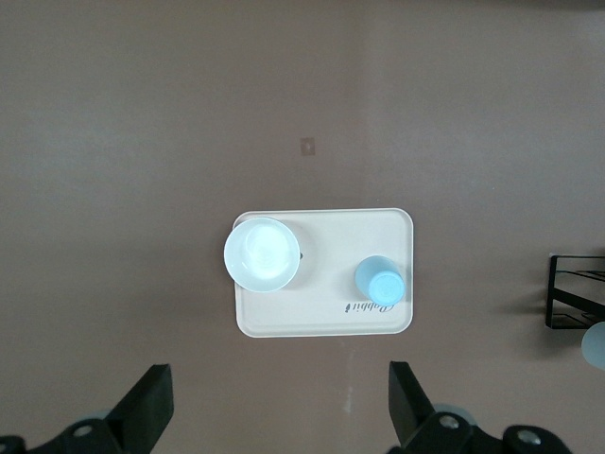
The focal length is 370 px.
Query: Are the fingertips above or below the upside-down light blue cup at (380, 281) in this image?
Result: below
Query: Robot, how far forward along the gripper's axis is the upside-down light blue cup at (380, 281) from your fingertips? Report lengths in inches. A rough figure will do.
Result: ~14 inches
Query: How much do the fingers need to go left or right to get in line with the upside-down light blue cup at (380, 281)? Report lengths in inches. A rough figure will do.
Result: 5 inches right
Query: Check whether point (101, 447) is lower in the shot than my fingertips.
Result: yes
